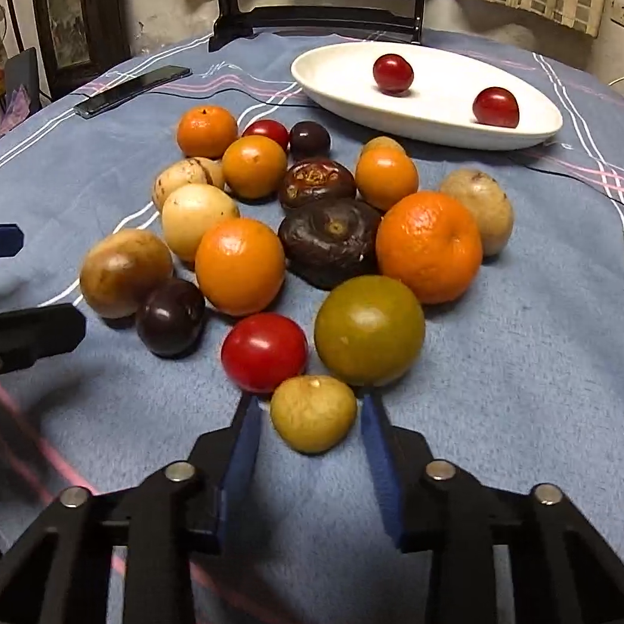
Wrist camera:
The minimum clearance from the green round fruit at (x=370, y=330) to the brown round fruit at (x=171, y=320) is 46 mm.
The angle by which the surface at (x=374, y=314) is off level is 13 deg.
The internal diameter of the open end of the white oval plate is 243 mm.
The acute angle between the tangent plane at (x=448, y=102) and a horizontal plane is 2 deg.
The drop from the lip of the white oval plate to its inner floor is 29 mm.
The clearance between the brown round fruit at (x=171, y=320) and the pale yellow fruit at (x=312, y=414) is 42 mm.
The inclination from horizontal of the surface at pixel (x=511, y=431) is 0 deg.
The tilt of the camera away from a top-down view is 37 deg.
